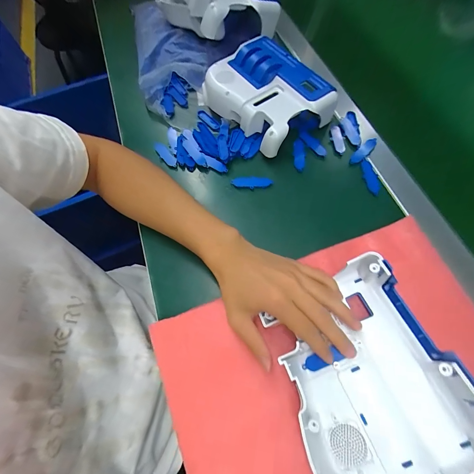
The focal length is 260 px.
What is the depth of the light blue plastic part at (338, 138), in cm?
39.0
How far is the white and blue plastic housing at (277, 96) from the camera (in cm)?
38.8
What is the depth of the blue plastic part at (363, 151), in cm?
37.5
